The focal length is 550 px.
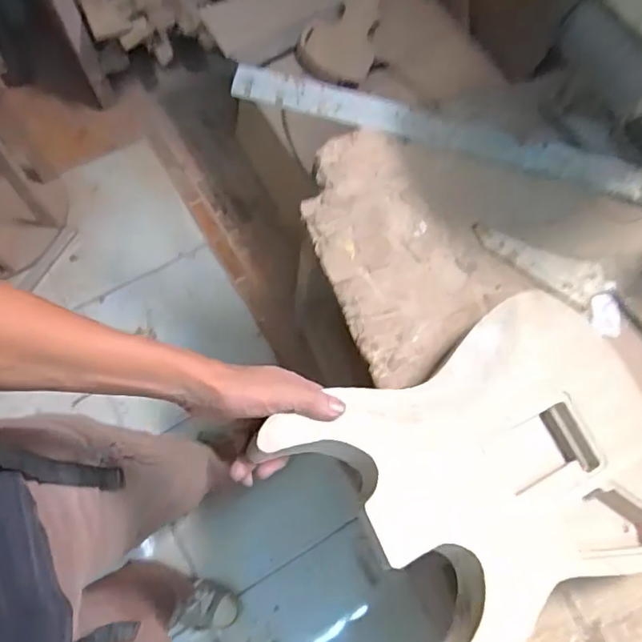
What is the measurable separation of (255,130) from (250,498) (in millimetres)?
1064

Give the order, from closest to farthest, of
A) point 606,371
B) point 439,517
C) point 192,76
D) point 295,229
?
point 439,517, point 606,371, point 295,229, point 192,76

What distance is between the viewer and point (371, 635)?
3.815 feet

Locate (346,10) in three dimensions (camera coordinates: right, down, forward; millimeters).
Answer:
(60, -742, 1315)

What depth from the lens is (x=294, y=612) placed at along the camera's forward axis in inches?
47.09

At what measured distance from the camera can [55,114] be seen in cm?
154.0

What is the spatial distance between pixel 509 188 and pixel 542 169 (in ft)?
0.185

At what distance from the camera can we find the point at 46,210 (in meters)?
1.430

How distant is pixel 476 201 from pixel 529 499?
1.301 feet

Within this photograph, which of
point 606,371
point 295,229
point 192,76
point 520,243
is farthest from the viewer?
point 192,76

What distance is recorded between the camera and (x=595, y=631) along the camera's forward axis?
22.69 inches

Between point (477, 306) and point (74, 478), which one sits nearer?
point (74, 478)

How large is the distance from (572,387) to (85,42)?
133.6 cm

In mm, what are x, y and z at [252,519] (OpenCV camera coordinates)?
(-157, 455, 1265)

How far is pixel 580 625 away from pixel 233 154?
1.493 meters

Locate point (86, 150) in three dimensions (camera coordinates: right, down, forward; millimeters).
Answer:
(-668, -488, 1572)

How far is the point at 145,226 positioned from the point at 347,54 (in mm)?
695

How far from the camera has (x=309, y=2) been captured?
4.482 ft

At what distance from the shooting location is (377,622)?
3.837 ft

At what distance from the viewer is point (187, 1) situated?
55.53 inches

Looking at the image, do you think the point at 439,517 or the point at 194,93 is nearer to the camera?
the point at 439,517

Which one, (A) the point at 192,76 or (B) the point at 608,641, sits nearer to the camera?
(B) the point at 608,641

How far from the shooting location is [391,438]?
0.502 metres
